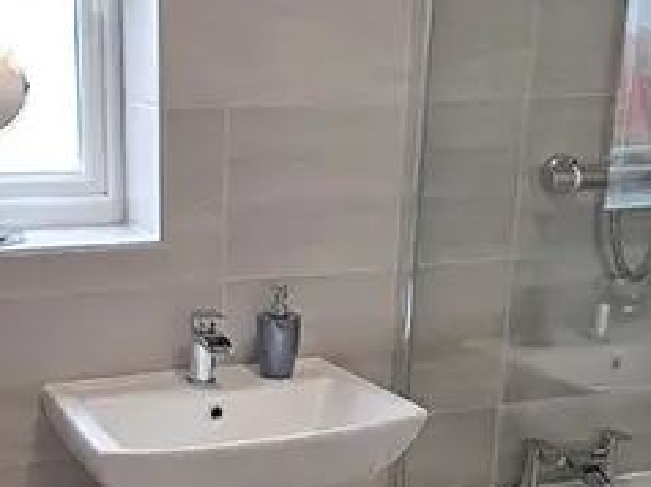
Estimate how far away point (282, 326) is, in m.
1.90
